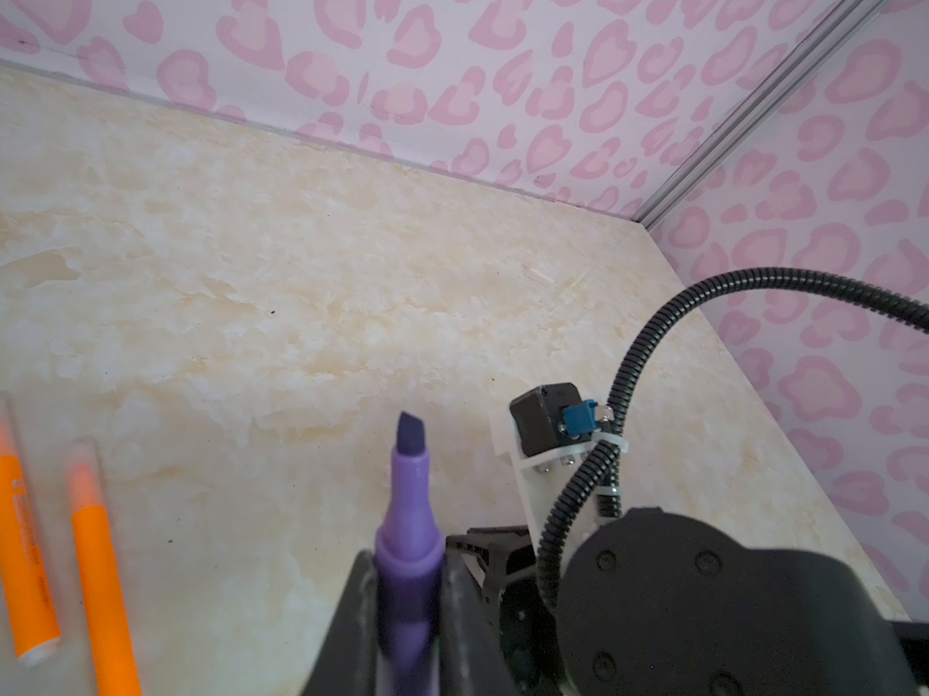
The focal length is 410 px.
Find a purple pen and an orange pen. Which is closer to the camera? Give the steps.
Purple pen: at (410, 546), depth ≈ 8.1 cm
Orange pen: at (11, 515), depth ≈ 20.8 cm
Comparison: 8.1 < 20.8
Closer to the camera: purple pen
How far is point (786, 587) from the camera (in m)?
0.098
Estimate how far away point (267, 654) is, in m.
0.229
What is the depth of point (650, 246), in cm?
73.4
